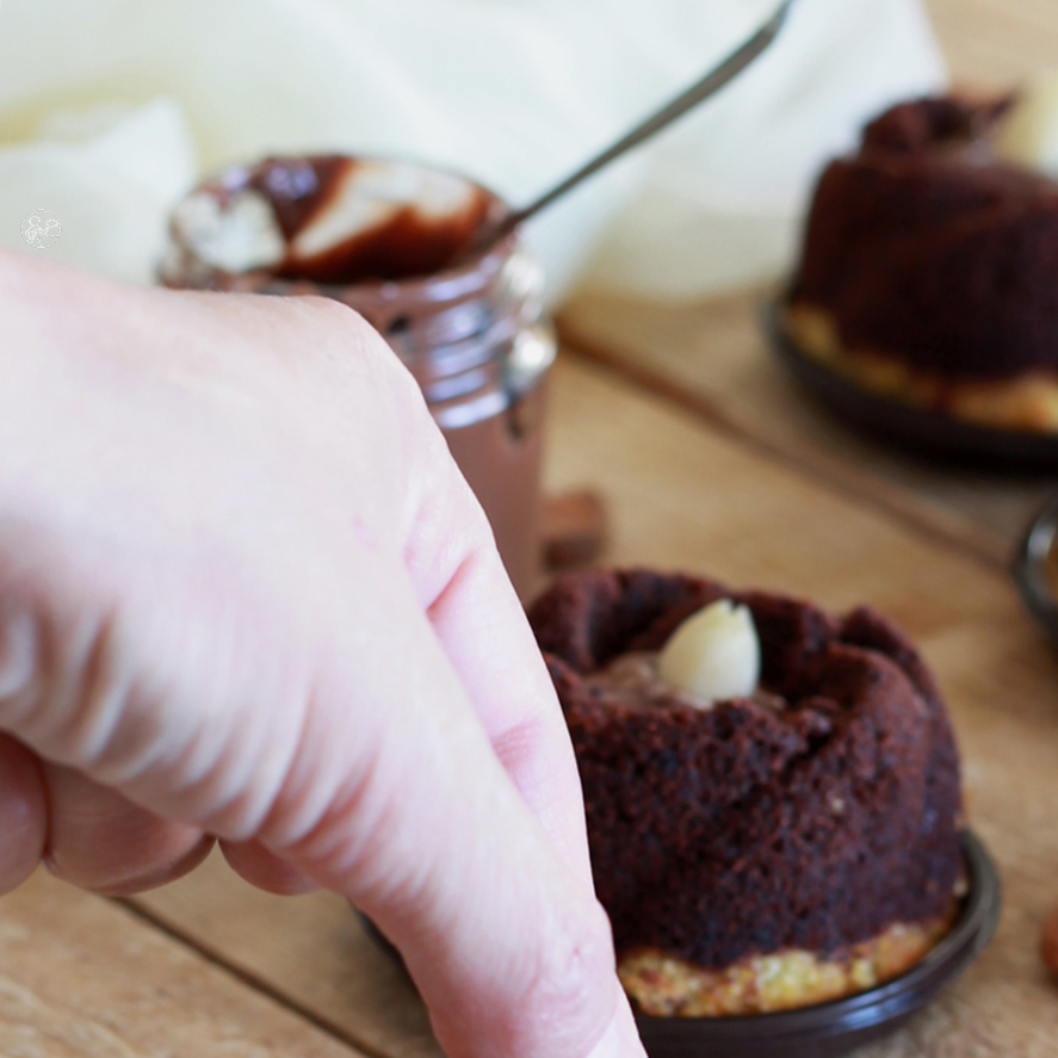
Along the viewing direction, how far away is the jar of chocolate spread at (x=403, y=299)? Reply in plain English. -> Somewhere near 20.2 inches.
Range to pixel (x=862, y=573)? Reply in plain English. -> Roughly 24.4 inches from the viewpoint.
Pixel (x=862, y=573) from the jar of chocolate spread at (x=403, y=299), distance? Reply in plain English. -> It comes to 5.4 inches.
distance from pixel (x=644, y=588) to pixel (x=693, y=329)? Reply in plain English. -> Estimated: 9.6 inches.
